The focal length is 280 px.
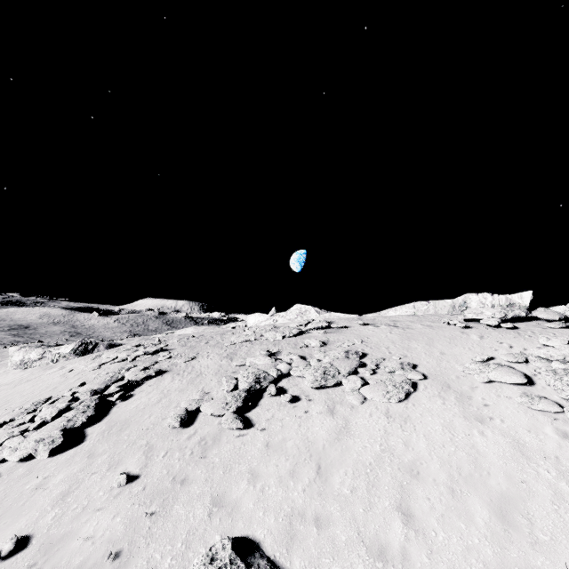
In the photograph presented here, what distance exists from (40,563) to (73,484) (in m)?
2.29

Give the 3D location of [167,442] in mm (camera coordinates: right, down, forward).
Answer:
(-4186, 5651, 10188)

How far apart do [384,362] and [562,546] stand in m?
8.06

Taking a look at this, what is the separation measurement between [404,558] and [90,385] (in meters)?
16.3

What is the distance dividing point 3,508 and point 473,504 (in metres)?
13.1

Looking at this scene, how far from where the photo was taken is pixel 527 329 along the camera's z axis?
1472 cm

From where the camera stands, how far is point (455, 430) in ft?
29.6

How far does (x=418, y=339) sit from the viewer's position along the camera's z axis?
15.6 metres

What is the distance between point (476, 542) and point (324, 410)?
549 cm

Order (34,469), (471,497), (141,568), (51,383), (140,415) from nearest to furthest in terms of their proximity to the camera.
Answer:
(141,568) → (471,497) → (34,469) → (140,415) → (51,383)

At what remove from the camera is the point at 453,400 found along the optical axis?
10359 millimetres

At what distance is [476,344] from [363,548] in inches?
446

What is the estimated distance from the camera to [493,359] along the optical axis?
12.5 meters

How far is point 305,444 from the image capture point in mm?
9344

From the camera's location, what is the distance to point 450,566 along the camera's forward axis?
18.9 feet

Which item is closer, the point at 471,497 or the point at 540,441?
the point at 471,497

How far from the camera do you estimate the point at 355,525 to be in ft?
22.0

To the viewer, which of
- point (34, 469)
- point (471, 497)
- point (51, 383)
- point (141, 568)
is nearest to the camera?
point (141, 568)

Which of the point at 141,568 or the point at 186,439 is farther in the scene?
the point at 186,439

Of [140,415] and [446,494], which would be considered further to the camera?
[140,415]

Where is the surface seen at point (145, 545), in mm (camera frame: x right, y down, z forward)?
(-3343, 6270, 6836)

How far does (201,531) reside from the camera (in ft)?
23.0

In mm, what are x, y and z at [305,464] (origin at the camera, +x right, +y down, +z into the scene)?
(628, 5414, 8555)
